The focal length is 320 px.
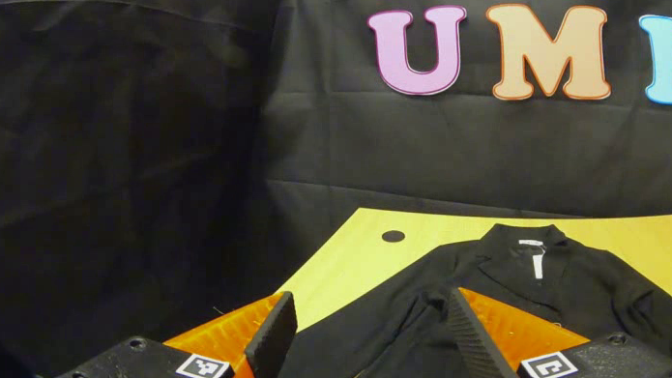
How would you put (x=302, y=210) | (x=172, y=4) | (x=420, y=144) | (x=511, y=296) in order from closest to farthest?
1. (x=511, y=296)
2. (x=172, y=4)
3. (x=420, y=144)
4. (x=302, y=210)

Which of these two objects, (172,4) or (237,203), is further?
(237,203)

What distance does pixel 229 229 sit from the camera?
34.57 inches

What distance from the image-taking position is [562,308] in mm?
307

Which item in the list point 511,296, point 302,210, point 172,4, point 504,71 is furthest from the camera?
point 302,210

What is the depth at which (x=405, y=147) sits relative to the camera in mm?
880

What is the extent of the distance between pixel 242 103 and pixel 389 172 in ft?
1.66

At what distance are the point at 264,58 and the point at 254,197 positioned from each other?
0.53m

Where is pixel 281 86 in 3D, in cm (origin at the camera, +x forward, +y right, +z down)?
(96.8, -19.0, -38.3)

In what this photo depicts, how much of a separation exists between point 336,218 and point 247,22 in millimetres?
777

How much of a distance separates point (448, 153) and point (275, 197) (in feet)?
2.00

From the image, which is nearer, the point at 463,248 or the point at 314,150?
the point at 463,248

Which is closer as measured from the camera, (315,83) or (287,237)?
(315,83)

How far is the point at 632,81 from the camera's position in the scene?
1.487ft

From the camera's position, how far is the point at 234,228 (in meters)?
0.90

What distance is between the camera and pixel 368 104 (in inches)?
35.19

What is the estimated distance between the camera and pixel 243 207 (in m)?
0.94

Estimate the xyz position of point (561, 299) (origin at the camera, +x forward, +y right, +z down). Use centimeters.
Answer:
(32.6, 30.9, 19.6)

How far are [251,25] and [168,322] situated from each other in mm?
967

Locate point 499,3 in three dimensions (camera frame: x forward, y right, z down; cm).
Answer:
(58.7, 42.6, -55.4)

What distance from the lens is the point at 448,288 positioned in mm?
419

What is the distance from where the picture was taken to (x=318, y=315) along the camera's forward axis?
0.41 metres

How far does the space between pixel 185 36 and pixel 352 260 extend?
2.250 ft
